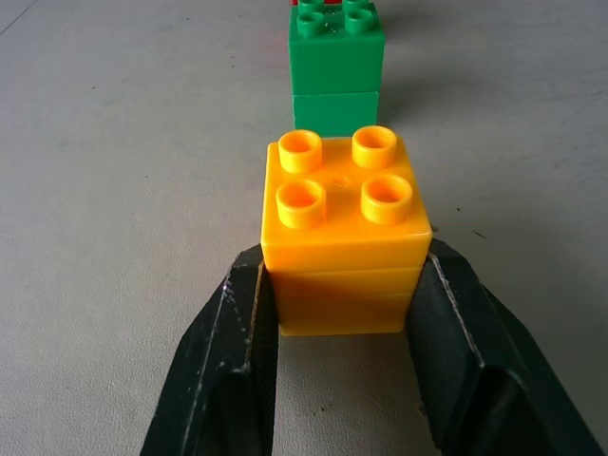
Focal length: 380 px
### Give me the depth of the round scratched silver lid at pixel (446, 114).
Round scratched silver lid not found

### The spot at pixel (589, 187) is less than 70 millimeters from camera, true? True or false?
False

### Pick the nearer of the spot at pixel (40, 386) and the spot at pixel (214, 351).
The spot at pixel (214, 351)

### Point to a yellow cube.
(342, 238)

